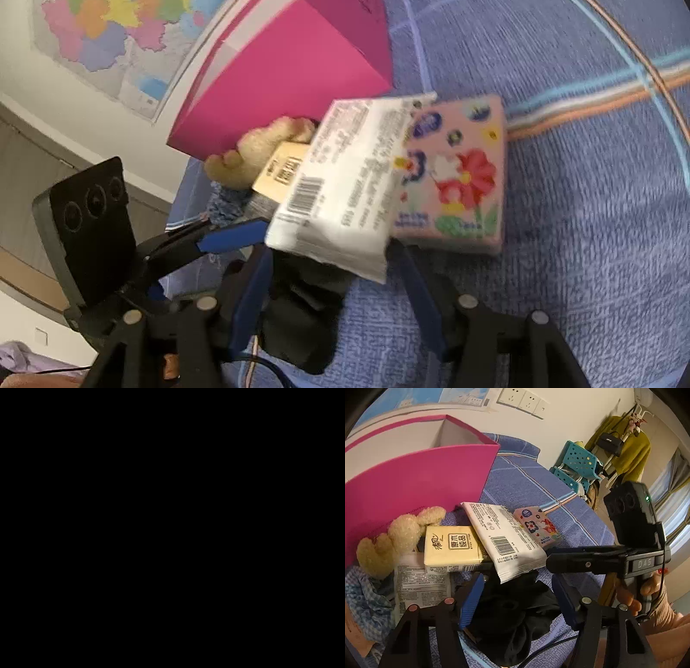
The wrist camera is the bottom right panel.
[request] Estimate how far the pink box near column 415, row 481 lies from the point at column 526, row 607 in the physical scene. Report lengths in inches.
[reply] 6.3
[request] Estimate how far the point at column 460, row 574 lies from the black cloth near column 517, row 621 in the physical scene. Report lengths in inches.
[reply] 3.1
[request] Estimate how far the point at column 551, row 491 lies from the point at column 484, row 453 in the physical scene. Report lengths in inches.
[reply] 9.6
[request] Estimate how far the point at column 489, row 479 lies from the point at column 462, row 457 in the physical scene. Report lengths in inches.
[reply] 6.2
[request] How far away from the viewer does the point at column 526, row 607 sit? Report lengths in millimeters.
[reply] 104
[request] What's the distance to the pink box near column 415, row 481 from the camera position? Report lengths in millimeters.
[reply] 96
